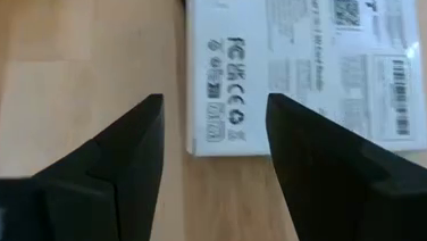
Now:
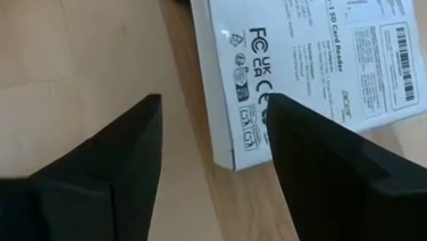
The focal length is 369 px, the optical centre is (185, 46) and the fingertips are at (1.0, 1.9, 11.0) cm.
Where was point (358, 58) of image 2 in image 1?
[342, 81]
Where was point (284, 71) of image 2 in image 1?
[258, 79]
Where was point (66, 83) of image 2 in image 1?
[83, 65]
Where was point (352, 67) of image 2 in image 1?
[334, 89]
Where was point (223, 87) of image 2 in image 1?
[194, 83]
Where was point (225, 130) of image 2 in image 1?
[192, 120]
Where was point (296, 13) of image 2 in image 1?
[278, 30]
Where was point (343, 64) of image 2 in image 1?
[324, 84]
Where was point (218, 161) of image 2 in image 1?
[188, 149]
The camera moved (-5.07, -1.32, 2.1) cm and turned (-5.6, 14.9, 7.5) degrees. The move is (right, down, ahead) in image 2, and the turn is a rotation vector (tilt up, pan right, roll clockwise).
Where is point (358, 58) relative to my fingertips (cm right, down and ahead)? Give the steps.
Same point in image 1: (342, 81)
Lens distortion: small
Corrected for the turn = (342, 81) rotated by (5.6, -14.9, -7.5) degrees = (238, 30)
Shift in x = 238 - 358 = -120 px
Pixels from centre = 238 - 185 = 53 px
Depth = (focal length * move right - pixels from centre * move ahead) / shift = (369 * (-5.07) - 53 * 2.1) / (-120) = (-1870.83 - 111.3) / (-120) = -1982.13 / (-120) = 16.5 cm
Right of the camera = (x - centre x) * depth / focal length = (358 - 185) * 16.5 / 369 = 7.7 cm
Down from the camera = (y - centre y) * depth / focal length = (58 - 46) * 16.5 / 369 = 0.5 cm
Offset = (right, down, depth) - fingertips = (7.7, 0.5, 16.5) - (1.0, 1.9, 11.0) = (6.7, -1.4, 5.5) cm
Between the fingers? no
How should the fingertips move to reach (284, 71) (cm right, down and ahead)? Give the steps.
Same point in image 1: (258, 79)
Lens distortion: small
Corrected for the turn = (258, 79) rotated by (5.6, -14.9, -7.5) degrees = (162, 39)
Shift in x = 162 - 284 = -122 px
Pixels from centre = 162 - 185 = -23 px
Depth = (focal length * move right - pixels from centre * move ahead) / shift = (369 * (-5.07) - (-23) * 2.1) / (-122) = (-1870.83 - (-48.3)) / (-122) = -1822.53 / (-122) = 14.9 cm
Right of the camera = (x - centre x) * depth / focal length = (284 - 185) * 14.9 / 369 = 4.0 cm
Down from the camera = (y - centre y) * depth / focal length = (71 - 46) * 14.9 / 369 = 1.0 cm
Offset = (right, down, depth) - fingertips = (4.0, 1.0, 14.9) - (1.0, 1.9, 11.0) = (3.0, -0.9, 3.9) cm
Between the fingers? no
